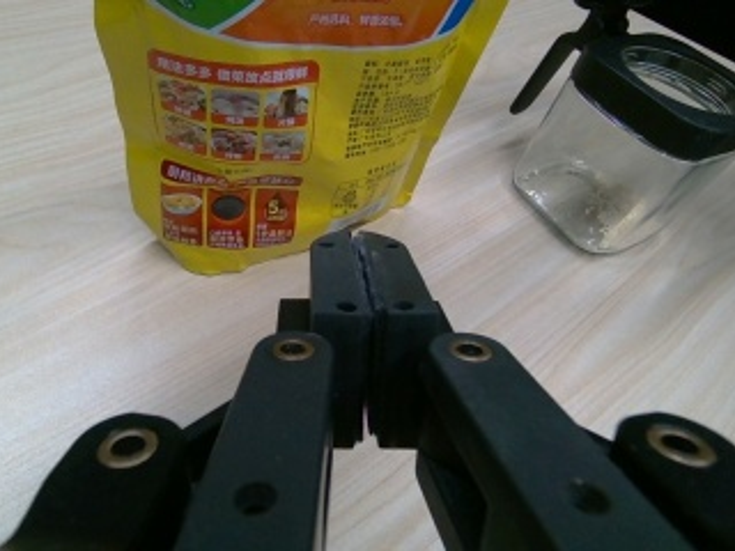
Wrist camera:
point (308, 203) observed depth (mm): 196
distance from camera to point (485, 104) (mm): 350
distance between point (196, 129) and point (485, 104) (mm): 247
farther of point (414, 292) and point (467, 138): point (467, 138)
